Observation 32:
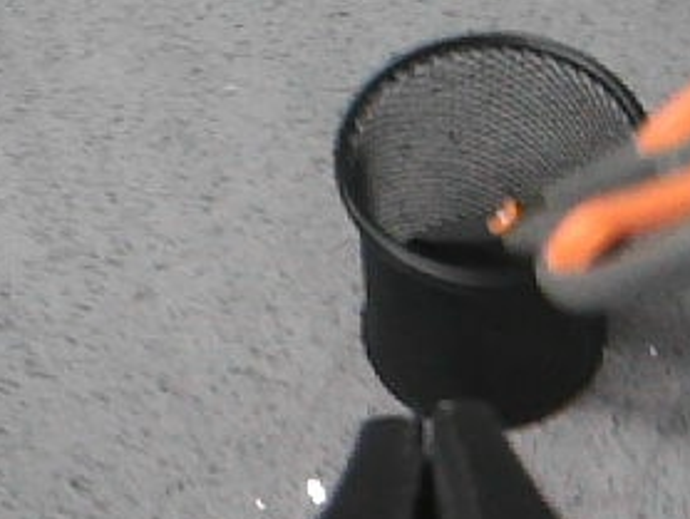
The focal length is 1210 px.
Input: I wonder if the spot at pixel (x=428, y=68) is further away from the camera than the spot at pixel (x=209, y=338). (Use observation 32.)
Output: Nope
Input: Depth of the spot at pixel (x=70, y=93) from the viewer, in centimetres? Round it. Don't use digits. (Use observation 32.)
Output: Forty-seven centimetres
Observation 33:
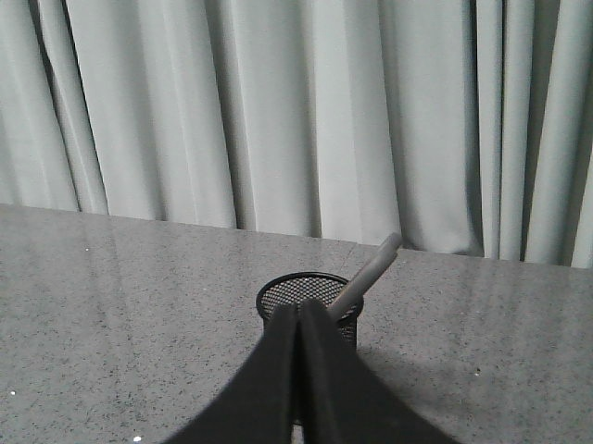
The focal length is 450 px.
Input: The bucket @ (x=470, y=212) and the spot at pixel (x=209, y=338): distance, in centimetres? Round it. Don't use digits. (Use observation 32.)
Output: Ten centimetres
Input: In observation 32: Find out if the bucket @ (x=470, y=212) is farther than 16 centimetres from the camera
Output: Yep
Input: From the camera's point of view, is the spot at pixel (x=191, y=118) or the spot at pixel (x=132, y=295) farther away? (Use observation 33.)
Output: The spot at pixel (x=191, y=118)
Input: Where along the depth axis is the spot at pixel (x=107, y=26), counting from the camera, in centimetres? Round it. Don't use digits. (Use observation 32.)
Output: Forty-nine centimetres
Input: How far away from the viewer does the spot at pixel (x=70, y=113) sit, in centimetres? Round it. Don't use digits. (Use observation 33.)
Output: Eighty-one centimetres
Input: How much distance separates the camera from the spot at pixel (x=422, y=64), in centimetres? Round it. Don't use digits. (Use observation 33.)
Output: Sixty-three centimetres
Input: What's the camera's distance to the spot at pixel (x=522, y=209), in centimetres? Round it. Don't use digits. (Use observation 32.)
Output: Thirty-four centimetres
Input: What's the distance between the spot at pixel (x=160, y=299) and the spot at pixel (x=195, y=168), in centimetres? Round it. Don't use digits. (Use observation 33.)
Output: Twenty-seven centimetres
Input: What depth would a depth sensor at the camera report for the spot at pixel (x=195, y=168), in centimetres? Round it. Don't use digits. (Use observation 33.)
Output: Seventy-seven centimetres
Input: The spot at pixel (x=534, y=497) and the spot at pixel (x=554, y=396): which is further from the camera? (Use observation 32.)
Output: The spot at pixel (x=554, y=396)
